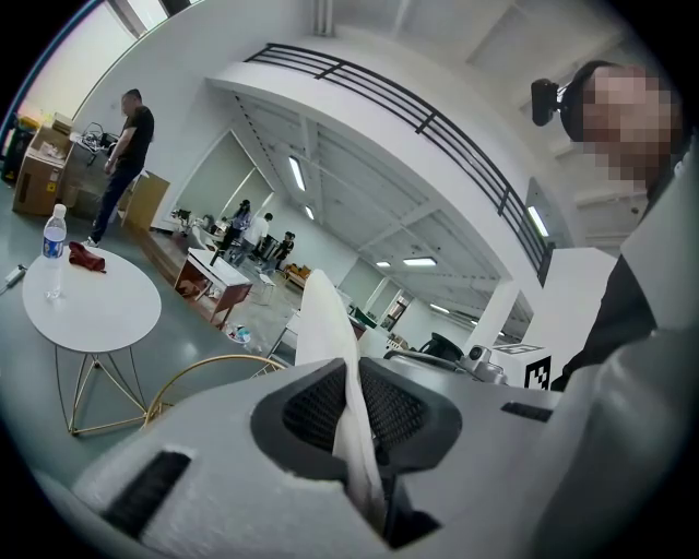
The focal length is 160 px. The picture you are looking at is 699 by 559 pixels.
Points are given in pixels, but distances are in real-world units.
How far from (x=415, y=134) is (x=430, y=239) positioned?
1.91 metres

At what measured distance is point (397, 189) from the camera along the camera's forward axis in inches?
86.58

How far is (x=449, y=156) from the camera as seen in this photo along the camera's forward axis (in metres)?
1.63

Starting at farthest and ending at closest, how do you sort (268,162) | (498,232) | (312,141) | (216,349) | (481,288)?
(268,162) > (481,288) > (312,141) > (498,232) > (216,349)

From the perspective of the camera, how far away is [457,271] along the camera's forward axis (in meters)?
3.23

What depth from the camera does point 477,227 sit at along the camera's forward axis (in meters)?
1.51

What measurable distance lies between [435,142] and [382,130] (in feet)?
2.65

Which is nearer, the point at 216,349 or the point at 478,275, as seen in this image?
the point at 216,349

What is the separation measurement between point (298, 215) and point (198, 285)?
421.0 cm

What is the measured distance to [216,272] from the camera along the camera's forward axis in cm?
131.0

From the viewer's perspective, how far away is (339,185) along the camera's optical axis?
3174 millimetres

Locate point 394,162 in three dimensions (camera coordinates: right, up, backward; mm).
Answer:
(460, 1187, -1445)

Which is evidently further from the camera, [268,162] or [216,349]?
[268,162]

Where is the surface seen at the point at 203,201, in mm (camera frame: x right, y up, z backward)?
(-3537, 1877, -3011)

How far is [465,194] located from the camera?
147.1 cm

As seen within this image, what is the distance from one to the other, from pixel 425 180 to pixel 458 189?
408 millimetres

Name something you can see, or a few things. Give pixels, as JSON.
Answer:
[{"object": "cushion", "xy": [329, 329]}]

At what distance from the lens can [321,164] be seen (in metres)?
2.75
